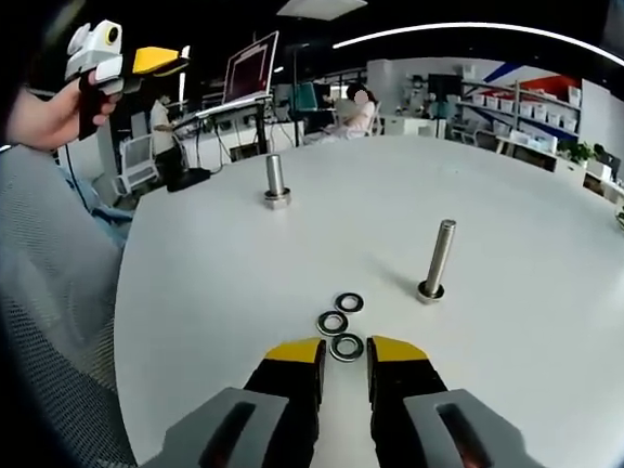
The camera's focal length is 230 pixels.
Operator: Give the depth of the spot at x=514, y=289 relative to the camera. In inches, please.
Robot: 4.8 in.
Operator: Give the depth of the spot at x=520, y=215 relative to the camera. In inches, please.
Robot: 8.7 in.
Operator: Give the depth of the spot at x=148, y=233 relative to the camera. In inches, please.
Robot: 10.4 in.
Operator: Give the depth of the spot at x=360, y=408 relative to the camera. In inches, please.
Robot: 3.2 in.
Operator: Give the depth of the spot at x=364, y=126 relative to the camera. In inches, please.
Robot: 79.9 in.
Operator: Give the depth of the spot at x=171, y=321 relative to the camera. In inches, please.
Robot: 5.4 in.
